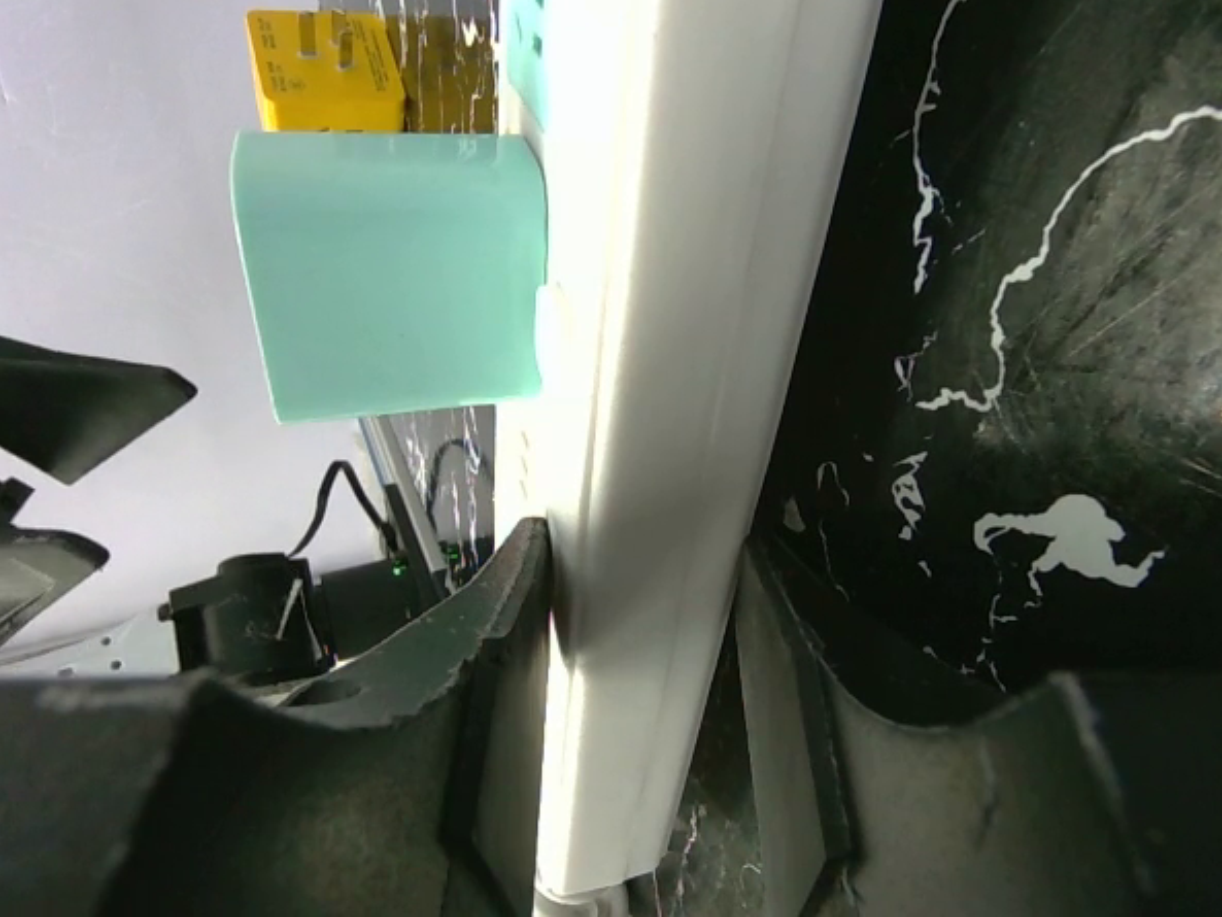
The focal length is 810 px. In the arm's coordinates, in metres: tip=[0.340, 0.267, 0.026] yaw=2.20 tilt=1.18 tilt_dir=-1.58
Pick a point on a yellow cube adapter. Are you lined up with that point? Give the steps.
Yellow cube adapter: pixel (324, 62)
Spot straight below the gripper: (738, 517)
Gap right in the picture ≈ -0.285 m
Gap up in the picture ≈ 0.118 m
Picture right, in the arm's axes = (cos(yaw), sin(yaw)) = (cos(2.20), sin(2.20)) = (-0.589, 0.808)
Picture up, in the arm's axes = (-sin(yaw), cos(yaw)) = (-0.808, -0.589)
Move = gap right × picture right + gap up × picture up = -0.285 × (-0.589, 0.808) + 0.118 × (-0.808, -0.589) = (0.073, -0.300) m
Target = tip + move = (0.340, 0.267) + (0.073, -0.300) = (0.413, -0.033) m
Distance to move = √(0.073² + (-0.300)²) = 0.309 m
Lined up (within 0.02 m)? 0.309 ≥ 0.02, so no
